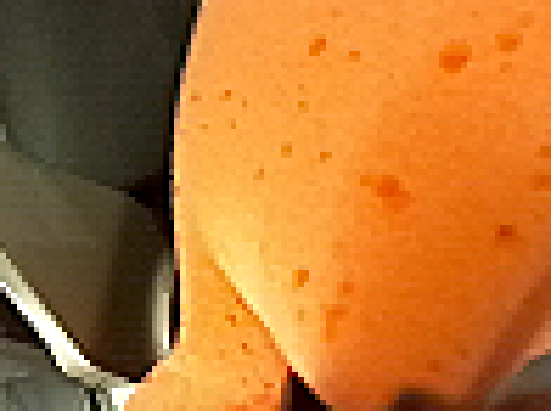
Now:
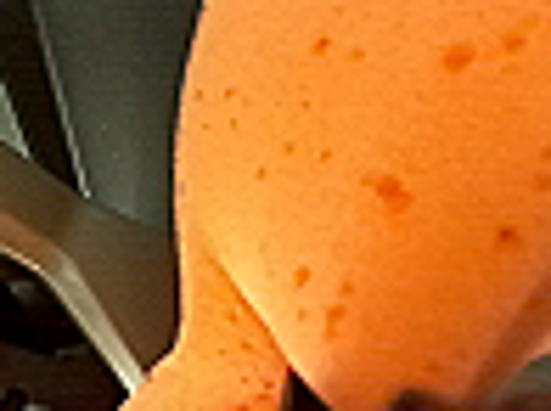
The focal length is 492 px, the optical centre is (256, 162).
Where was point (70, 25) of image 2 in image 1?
out of view
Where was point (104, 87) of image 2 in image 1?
[19, 45]
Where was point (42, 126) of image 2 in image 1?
out of view
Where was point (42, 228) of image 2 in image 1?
out of view
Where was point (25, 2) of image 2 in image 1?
out of view
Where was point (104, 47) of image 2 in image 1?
[17, 5]
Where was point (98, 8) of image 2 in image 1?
out of view
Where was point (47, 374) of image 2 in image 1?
out of view
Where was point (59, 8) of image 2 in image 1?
out of view
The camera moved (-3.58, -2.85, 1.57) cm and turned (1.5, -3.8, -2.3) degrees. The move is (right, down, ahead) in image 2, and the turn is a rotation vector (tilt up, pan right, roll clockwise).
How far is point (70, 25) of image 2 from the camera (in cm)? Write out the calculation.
Match in image 1: out of view, so can't triangulate
Estimated depth ≈ 37.1 cm
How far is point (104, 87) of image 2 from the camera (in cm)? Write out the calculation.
Match in image 1: (19, 45)
Lens distortion: small
Corrected for the turn = (19, 45) rotated by (-1.5, 3.8, 2.3) degrees = (64, 53)
Parallax in x = 64 - 104 = -40 px
Pixels from centre = 64 - 256 = -192 px
Depth = (focal length × move right - pixels from centre × move ahead) / parallax = (492 × (-3.58) - (-192) × 1.57) / (-40) = (-1761.36 - (-301.44)) / (-40) = -1459.92 / (-40) = 36.5 cm
